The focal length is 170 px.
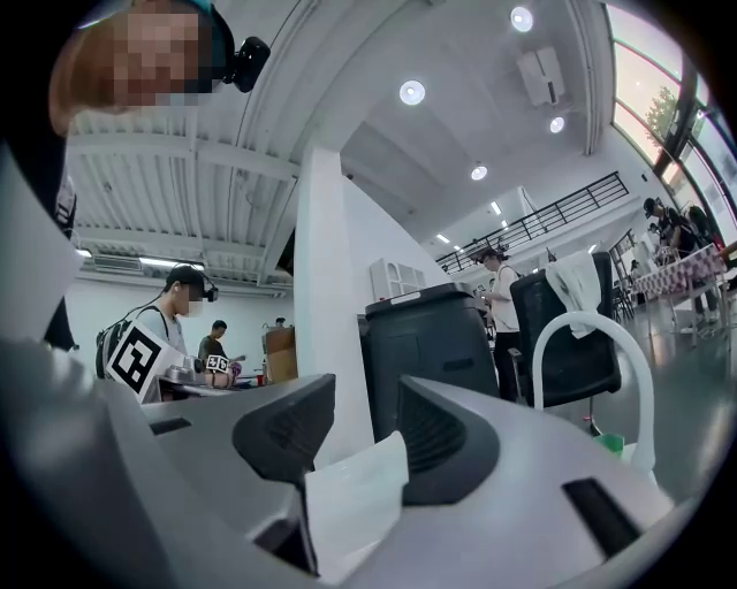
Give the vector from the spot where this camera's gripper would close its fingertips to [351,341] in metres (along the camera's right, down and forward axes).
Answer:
(-0.073, 0.167, 0.661)

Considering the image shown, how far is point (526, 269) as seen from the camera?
4008 millimetres

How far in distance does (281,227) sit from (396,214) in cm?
507.4

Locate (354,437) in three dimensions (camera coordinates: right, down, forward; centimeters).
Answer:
(-6.6, 62.0, 61.3)

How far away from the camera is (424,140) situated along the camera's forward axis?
3.57m

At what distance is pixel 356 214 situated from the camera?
2.59 meters

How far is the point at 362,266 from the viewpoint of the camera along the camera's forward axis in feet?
7.34

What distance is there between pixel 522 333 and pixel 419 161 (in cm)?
533.7

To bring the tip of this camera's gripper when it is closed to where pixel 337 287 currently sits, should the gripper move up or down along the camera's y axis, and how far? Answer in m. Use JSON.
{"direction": "up", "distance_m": 0.079}

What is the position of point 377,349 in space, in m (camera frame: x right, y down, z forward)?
(0.036, 0.270, 0.803)

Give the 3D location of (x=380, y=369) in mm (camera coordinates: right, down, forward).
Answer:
(51, 362, 771)

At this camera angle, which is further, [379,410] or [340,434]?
[379,410]

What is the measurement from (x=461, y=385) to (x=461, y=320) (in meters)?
0.26

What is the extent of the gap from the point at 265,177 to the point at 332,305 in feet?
5.84

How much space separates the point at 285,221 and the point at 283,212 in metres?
0.16

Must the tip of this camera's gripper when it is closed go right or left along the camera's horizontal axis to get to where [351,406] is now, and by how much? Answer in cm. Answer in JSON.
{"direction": "left", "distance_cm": 6.8}

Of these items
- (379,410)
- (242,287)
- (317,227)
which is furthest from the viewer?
(242,287)

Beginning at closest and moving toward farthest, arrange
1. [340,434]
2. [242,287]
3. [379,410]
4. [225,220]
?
[340,434] < [379,410] < [225,220] < [242,287]

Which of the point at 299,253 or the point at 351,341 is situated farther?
the point at 299,253

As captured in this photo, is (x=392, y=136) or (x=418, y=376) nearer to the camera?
(x=418, y=376)

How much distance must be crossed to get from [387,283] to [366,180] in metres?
4.19

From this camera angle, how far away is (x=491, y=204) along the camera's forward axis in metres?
4.85

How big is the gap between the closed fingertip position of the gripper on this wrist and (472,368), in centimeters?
66.4

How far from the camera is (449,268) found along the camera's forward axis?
587.5 centimetres

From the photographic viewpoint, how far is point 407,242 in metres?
3.19

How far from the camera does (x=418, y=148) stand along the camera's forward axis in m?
3.81

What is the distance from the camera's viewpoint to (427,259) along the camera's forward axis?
136.14 inches
